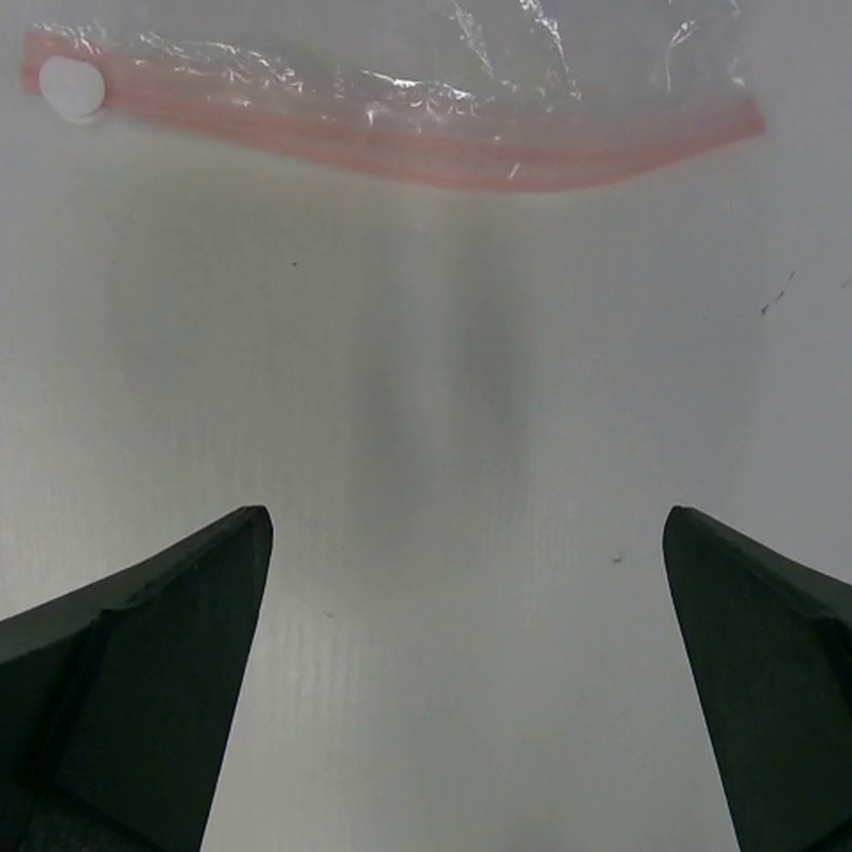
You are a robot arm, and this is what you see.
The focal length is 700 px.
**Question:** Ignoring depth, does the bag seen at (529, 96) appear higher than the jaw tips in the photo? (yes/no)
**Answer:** yes

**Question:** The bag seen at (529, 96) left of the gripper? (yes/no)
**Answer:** no

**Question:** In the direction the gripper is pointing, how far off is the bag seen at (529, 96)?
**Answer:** around 177 mm

